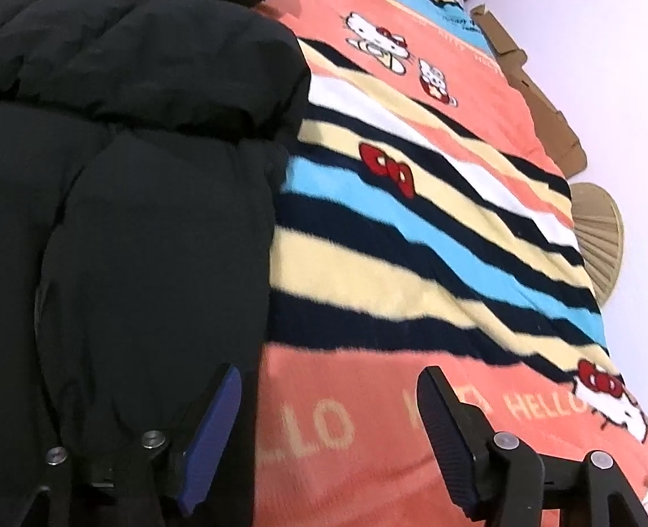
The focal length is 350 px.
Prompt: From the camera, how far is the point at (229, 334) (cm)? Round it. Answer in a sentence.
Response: The camera is 15cm from the point at (229, 334).

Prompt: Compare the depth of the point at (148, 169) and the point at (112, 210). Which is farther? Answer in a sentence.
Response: That's the point at (148, 169).

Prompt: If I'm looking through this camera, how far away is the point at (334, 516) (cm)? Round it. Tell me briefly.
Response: Estimated at 14cm.

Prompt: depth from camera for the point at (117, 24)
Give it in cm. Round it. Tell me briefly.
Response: Approximately 18cm.

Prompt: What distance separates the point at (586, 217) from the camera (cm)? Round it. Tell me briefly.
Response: About 54cm from the camera.

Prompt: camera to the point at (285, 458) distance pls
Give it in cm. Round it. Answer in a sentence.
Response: Its depth is about 15cm.

